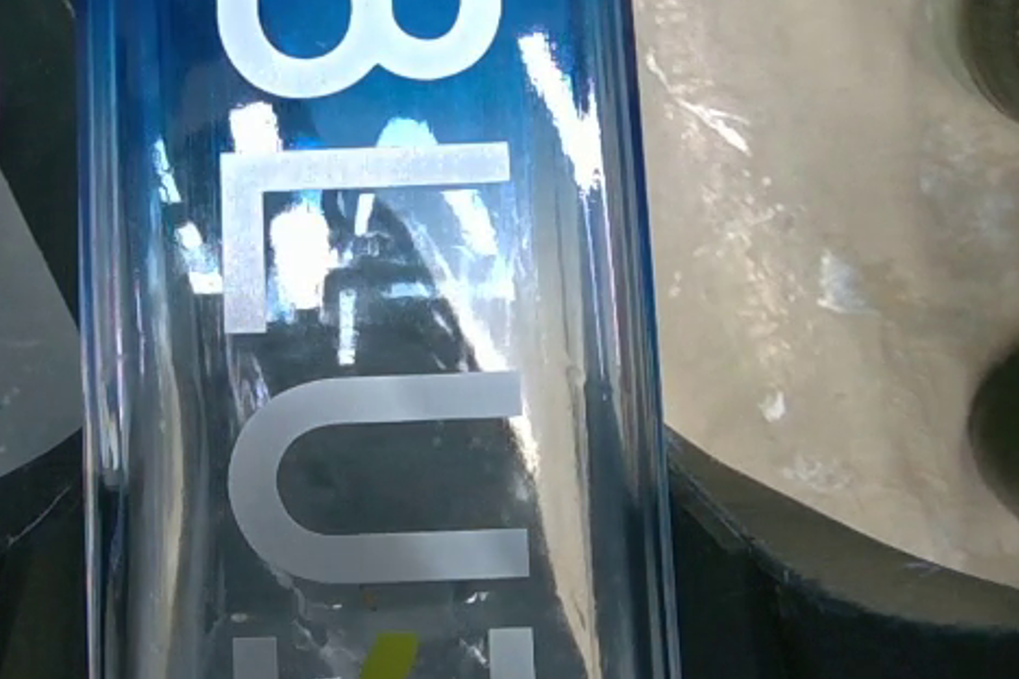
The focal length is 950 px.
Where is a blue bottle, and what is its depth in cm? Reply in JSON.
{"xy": [379, 542], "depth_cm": 9.4}
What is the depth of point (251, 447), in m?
0.094
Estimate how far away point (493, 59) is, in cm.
9.7
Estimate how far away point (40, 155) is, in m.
0.321
